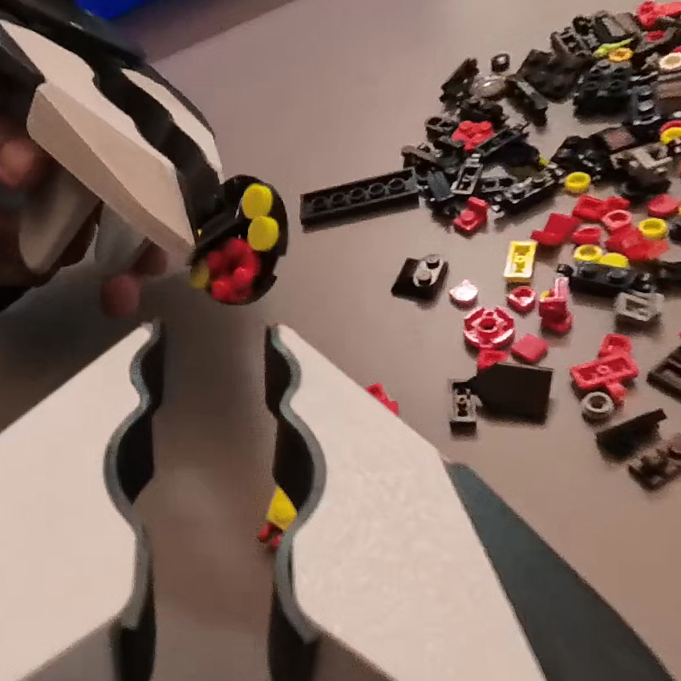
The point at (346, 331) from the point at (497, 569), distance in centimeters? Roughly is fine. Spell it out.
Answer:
Seventeen centimetres
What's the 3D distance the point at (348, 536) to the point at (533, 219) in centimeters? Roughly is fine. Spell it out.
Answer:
Twenty centimetres
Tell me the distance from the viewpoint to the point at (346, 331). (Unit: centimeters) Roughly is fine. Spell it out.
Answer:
Twenty-four centimetres
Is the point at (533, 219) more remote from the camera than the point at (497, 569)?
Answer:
Yes
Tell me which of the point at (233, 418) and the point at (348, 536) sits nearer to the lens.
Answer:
The point at (348, 536)
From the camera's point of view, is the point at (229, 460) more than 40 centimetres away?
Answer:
No
